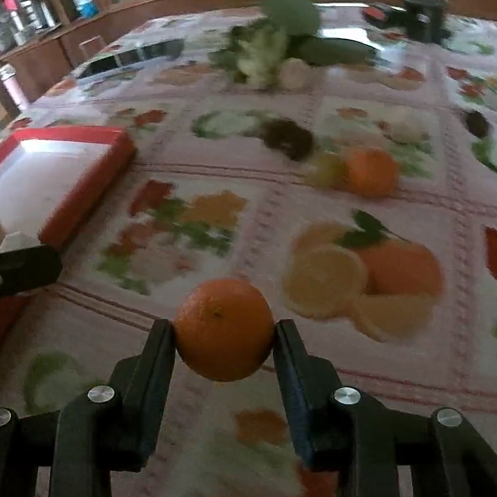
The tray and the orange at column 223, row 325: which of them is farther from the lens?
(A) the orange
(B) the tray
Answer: (B)
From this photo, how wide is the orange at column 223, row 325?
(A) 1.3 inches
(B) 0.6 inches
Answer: (A)
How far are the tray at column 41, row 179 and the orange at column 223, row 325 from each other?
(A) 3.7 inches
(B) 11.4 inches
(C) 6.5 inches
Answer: (B)
